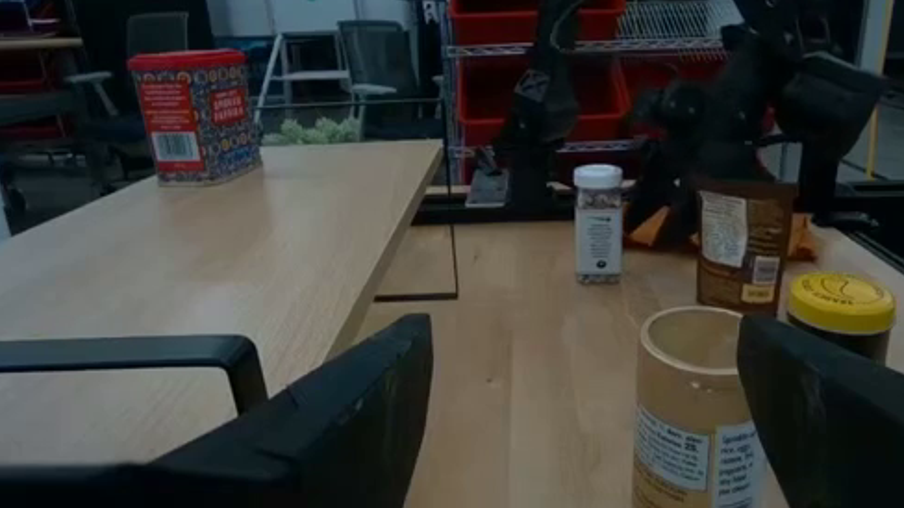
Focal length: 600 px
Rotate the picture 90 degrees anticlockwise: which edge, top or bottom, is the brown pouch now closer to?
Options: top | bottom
top
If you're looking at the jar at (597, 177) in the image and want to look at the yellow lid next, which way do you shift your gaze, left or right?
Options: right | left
right
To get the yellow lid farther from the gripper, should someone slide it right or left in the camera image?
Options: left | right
right
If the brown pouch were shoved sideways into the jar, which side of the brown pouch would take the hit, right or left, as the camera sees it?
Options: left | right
left
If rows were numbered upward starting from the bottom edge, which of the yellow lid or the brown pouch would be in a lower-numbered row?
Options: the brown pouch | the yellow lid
the yellow lid
